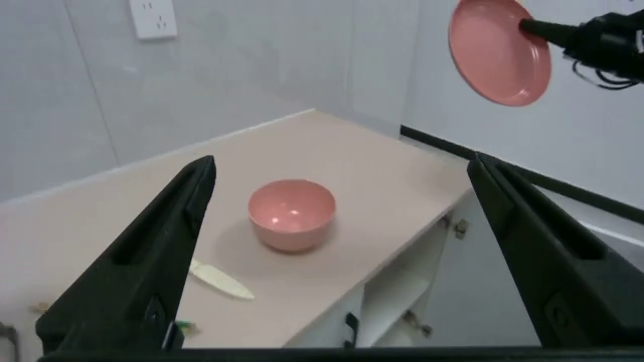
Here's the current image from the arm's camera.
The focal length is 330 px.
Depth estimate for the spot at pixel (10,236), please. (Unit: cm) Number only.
56.2
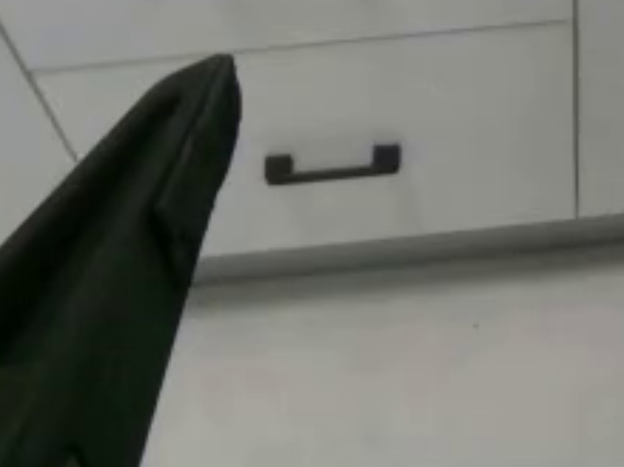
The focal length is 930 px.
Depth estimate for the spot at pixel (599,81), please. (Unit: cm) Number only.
63.5
